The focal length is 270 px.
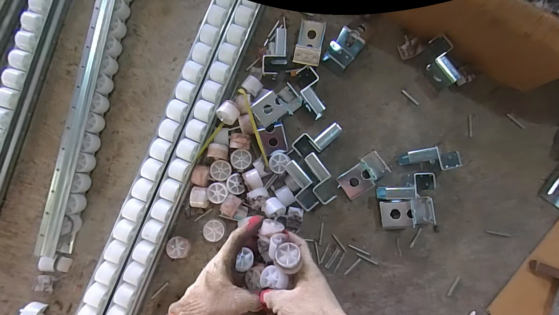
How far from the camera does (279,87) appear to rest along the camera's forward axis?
19.48 inches

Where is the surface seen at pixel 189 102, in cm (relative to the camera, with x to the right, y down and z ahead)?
(-15.2, -9.2, 45.8)

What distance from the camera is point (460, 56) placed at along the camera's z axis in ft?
1.603

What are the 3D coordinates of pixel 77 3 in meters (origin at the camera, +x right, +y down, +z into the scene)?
(-0.383, -0.293, 0.516)

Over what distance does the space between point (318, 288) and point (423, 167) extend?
27.6 centimetres

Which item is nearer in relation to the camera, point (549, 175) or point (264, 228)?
point (264, 228)

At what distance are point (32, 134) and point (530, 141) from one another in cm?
89.5

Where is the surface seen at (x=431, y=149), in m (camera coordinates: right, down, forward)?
(0.241, -0.013, 0.431)

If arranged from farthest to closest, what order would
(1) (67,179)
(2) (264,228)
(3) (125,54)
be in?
(3) (125,54)
(1) (67,179)
(2) (264,228)

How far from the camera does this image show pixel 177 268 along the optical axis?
0.469 m

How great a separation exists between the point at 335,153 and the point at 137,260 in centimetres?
37.1

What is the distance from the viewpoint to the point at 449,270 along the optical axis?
449mm

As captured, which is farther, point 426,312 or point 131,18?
point 131,18

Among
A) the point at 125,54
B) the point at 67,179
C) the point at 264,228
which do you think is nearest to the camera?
the point at 264,228

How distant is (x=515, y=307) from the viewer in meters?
0.442

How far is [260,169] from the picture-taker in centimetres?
45.4

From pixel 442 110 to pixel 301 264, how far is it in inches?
14.15

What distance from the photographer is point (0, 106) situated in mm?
459

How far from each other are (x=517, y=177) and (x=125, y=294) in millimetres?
675

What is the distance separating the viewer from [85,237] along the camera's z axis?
0.485 meters

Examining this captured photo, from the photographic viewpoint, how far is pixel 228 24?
0.471 metres

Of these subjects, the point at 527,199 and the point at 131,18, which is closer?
the point at 527,199

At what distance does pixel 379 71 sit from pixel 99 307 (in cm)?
61.7
